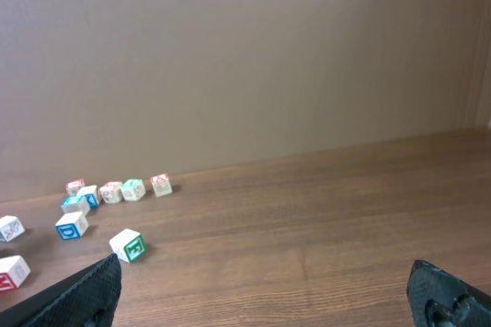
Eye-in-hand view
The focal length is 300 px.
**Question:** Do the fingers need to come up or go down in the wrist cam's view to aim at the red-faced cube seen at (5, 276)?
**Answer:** Down

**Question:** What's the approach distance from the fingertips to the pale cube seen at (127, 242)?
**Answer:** Approximately 23.7 cm

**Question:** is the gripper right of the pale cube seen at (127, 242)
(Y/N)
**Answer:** Y

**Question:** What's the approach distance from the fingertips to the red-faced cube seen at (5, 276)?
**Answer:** Approximately 20.5 cm

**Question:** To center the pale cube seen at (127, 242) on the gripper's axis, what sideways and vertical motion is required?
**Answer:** Left 18.1 cm; down 18.3 cm

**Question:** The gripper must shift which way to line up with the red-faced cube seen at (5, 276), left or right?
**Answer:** Left

